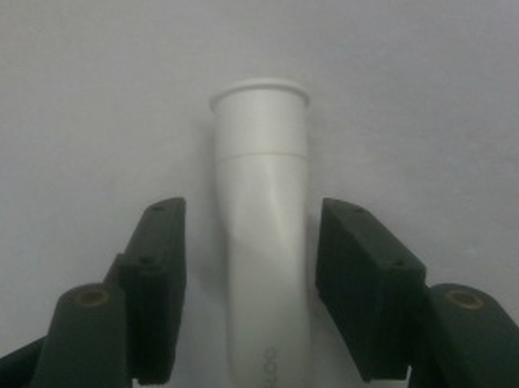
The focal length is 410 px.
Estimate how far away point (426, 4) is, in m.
0.124
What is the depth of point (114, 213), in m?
0.123
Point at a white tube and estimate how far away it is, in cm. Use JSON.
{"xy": [258, 109], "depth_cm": 9.8}
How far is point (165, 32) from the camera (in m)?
0.132
